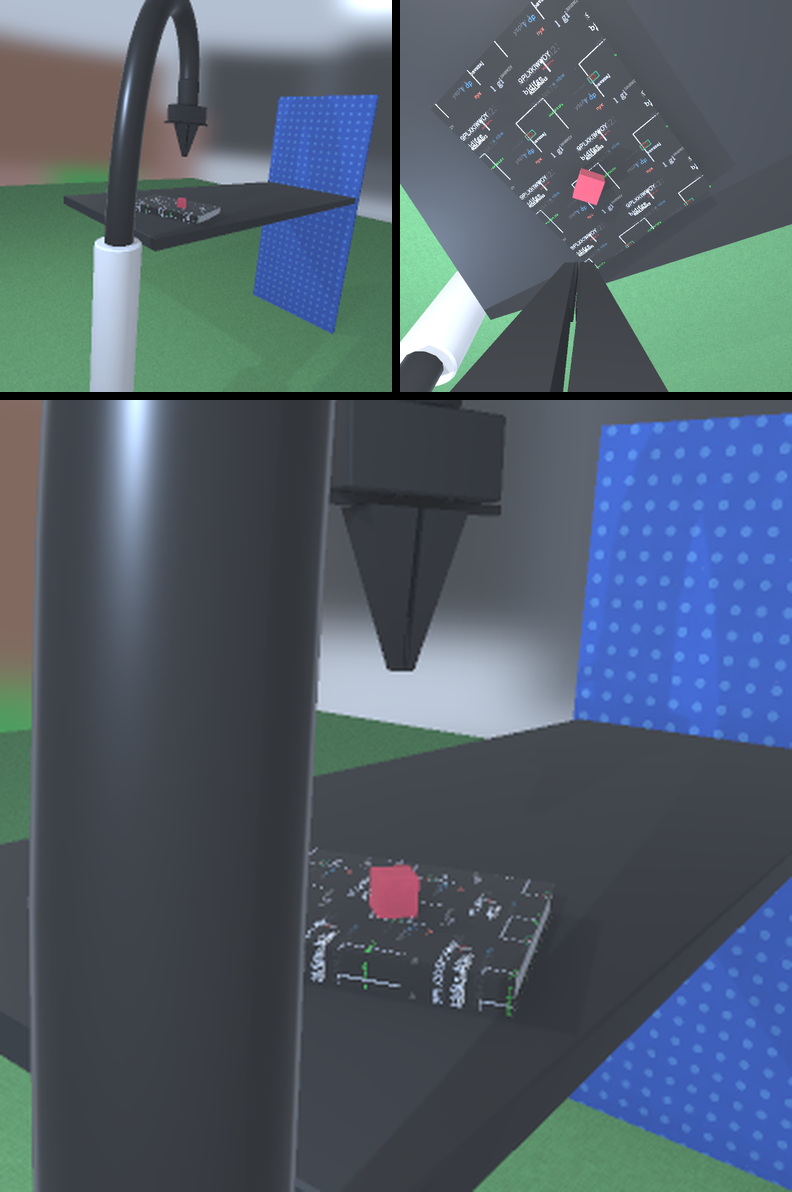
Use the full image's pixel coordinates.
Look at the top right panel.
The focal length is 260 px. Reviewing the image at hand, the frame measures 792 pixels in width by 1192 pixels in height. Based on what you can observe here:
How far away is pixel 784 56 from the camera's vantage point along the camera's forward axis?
25.6cm

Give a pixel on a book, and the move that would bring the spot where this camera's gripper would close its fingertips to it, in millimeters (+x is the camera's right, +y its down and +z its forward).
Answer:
(568, 125), offset (-19, -107, 121)

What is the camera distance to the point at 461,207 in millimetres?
305

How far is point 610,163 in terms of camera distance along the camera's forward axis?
0.267m

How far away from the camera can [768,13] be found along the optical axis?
0.243 meters

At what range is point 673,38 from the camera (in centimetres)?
24.9

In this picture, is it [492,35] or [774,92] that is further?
[774,92]

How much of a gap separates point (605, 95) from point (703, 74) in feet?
0.339

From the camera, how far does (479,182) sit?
295mm

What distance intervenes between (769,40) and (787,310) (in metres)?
1.531

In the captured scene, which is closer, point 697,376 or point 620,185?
point 620,185

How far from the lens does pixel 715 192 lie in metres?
0.303

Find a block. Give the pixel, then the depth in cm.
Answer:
(588, 186), 24.9 cm

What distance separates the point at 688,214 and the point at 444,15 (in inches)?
12.76

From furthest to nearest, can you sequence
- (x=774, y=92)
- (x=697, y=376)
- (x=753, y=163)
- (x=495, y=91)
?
(x=697, y=376) → (x=753, y=163) → (x=774, y=92) → (x=495, y=91)

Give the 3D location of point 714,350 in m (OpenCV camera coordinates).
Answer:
(0.645, 0.840, 1.407)

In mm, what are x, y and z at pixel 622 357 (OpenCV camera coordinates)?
(8, 45, 73)

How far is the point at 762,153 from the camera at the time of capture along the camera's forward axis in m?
0.289

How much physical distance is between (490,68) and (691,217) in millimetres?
267
